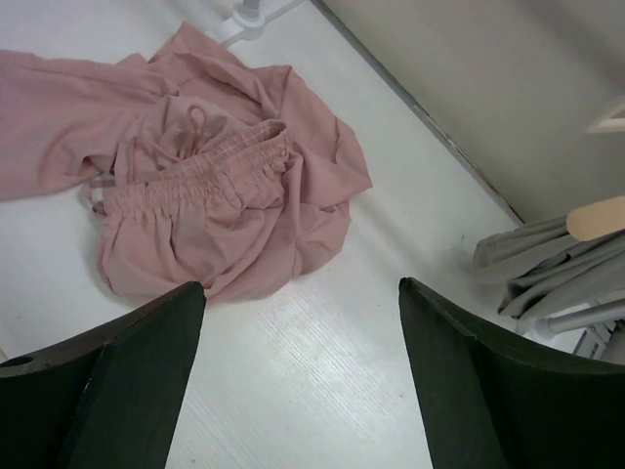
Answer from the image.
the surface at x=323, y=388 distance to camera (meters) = 0.48
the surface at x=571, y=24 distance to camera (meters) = 0.50
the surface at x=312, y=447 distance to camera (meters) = 0.45
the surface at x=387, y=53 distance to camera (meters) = 0.72
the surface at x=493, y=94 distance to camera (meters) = 0.63
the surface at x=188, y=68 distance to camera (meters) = 0.56
